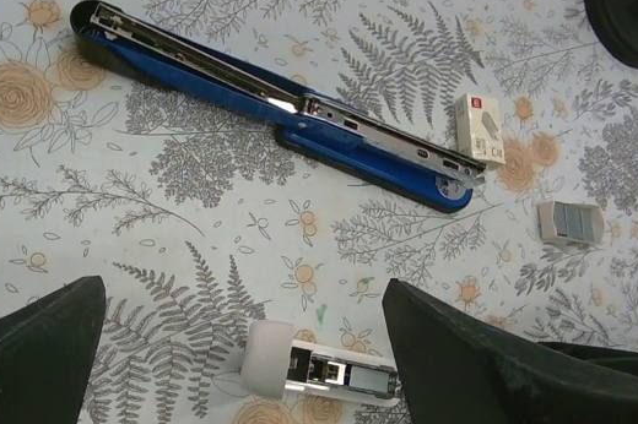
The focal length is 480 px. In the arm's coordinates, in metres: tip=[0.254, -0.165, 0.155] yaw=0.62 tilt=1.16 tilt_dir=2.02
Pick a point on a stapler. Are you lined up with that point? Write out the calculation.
Stapler: pixel (314, 124)
Spot straight below the gripper: (159, 318)
Gap right in the picture ≈ 0.083 m
Gap up in the picture ≈ 0.119 m
Picture right, in the arm's axes = (cos(yaw), sin(yaw)) = (cos(0.62), sin(0.62)) = (0.814, 0.581)
Picture up, in the arm's axes = (-sin(yaw), cos(yaw)) = (-0.581, 0.814)
Move = gap right * picture right + gap up * picture up = 0.083 * (0.814, 0.581) + 0.119 * (-0.581, 0.814) = (-0.002, 0.145) m
Goal = tip + move = (0.254, -0.165) + (-0.002, 0.145) = (0.252, -0.020) m
Length of the move = sqrt((-0.002)^2 + 0.145^2) = 0.145 m
Lined up (within 0.02 m)? 0.145 >= 0.02, so no
